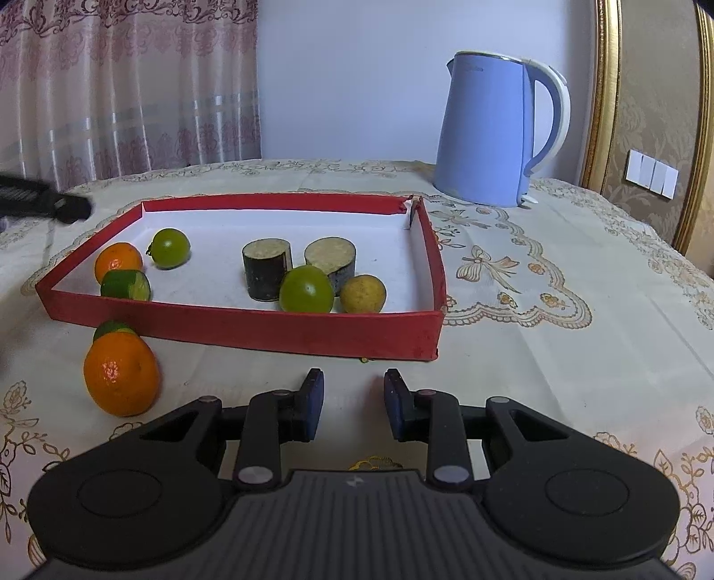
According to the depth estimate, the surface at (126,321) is 179 millimeters from the camera.
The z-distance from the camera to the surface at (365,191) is 445 millimeters.
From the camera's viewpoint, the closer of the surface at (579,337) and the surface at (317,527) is the surface at (317,527).
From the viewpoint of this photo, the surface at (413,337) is 174 millimeters away.
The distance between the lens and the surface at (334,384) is 171 millimeters.
